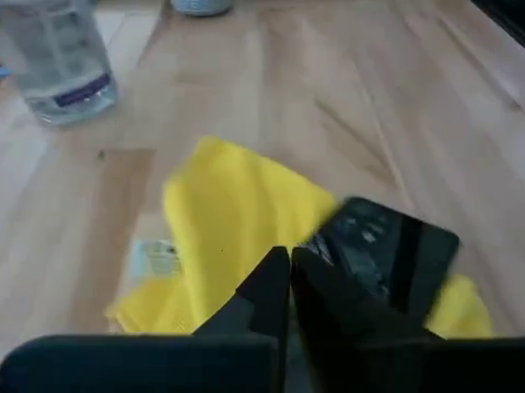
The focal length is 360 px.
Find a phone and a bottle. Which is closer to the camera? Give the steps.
Phone: at (392, 250), depth ~ 19.5 cm
Bottle: at (42, 32), depth ~ 25.8 cm
Compare the depths: 19.5 < 25.8
Closer to the camera: phone
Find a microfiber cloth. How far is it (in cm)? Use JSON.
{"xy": [244, 206], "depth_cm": 22.9}
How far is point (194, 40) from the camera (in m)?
0.44
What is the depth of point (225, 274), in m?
0.20
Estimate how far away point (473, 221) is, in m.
0.24
